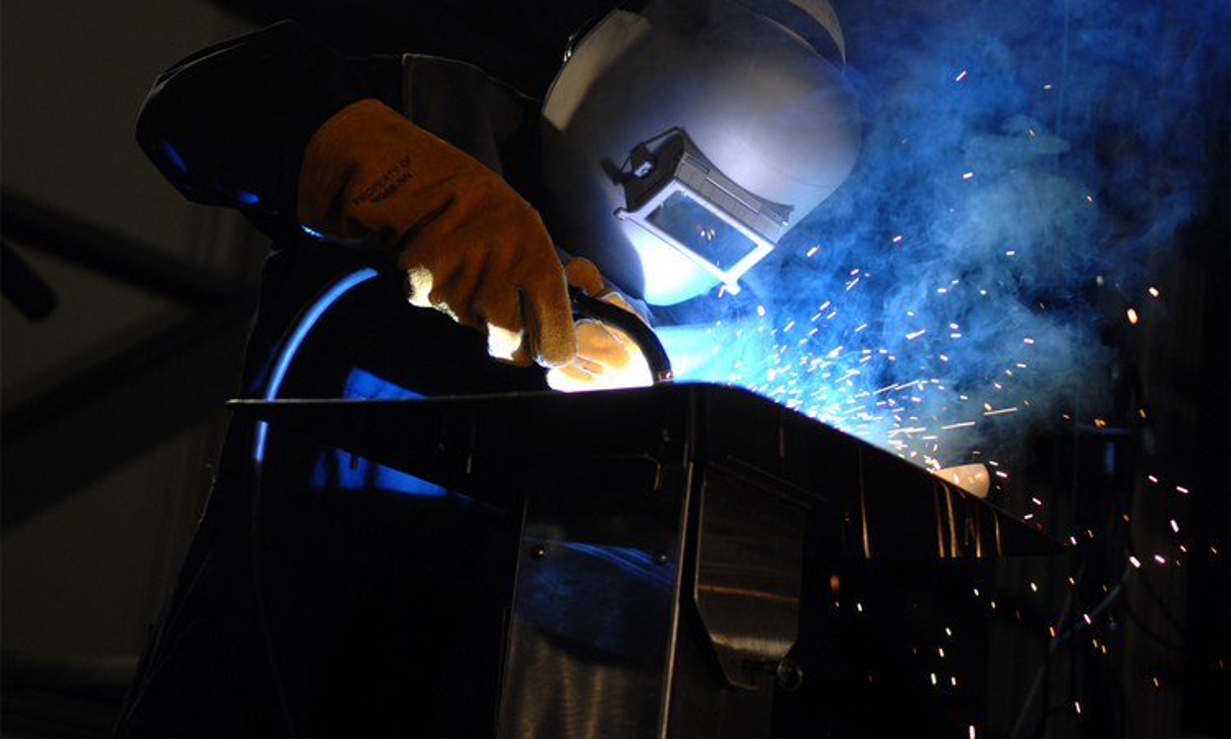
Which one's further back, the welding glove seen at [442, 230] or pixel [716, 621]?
the welding glove seen at [442, 230]
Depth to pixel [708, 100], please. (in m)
1.059 m
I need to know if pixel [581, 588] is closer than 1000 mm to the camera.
yes
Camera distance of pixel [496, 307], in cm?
82.3 cm
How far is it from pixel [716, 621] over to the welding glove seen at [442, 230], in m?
0.415 m
